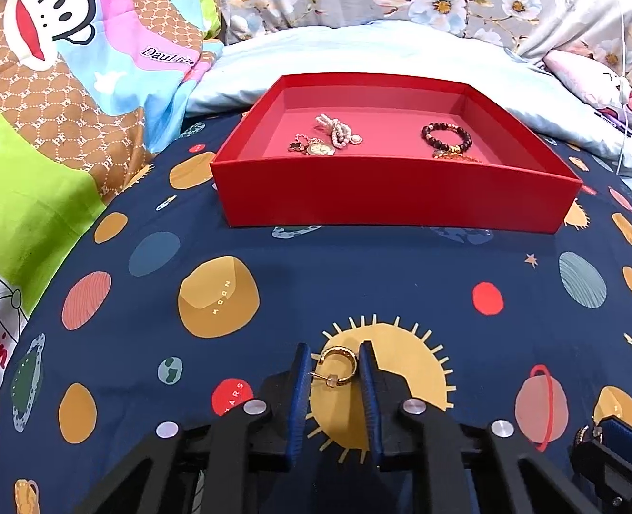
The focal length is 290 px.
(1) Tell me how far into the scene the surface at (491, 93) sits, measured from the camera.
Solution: 0.321 meters.
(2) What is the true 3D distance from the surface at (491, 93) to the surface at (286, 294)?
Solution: 0.410 meters.
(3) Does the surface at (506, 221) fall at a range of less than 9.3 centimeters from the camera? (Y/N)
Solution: N.
